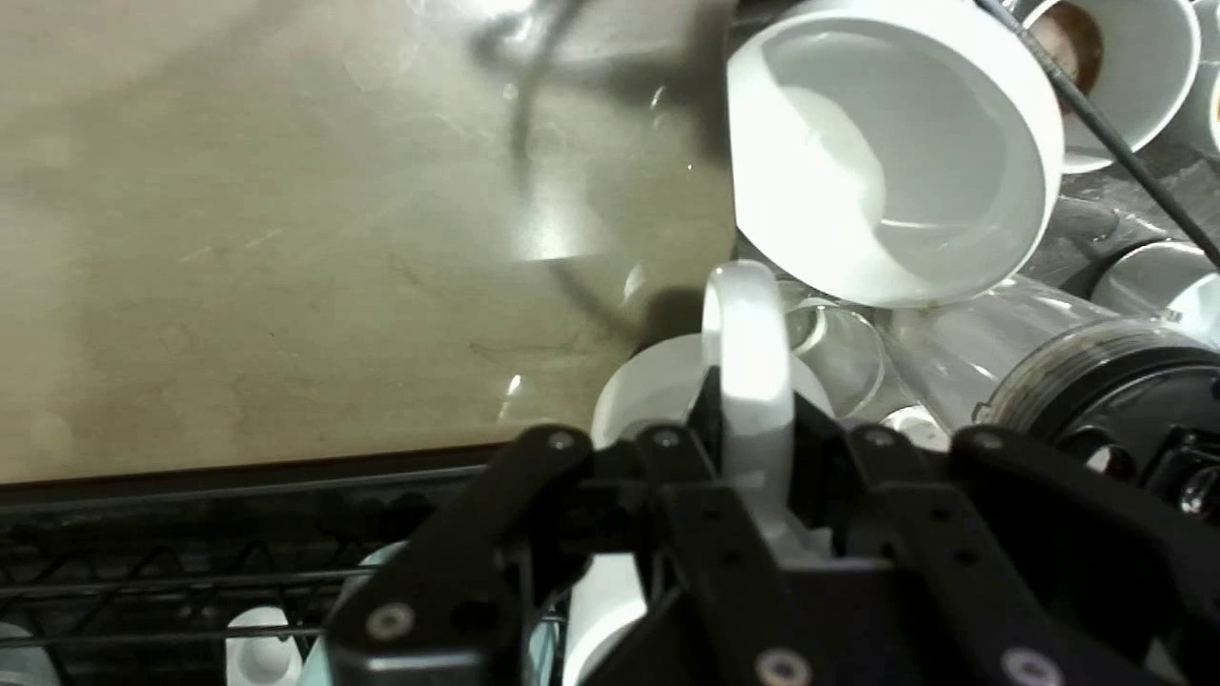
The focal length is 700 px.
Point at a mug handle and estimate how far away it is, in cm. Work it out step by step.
Position in the image: (743, 311)
Edges: (722, 403), (792, 393)
Apparent size = √((792 - 722)² + (403 - 393)²) = 71 px
Actual size ≈ 1.5 cm
Distance = focal length × actual size / apparent size = 700 × 1.5 / 71 = 14.8 cm
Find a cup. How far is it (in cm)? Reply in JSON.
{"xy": [896, 125], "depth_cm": 31.6}
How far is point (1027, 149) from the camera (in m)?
0.28
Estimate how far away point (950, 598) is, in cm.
7.8
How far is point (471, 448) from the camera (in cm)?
27.9
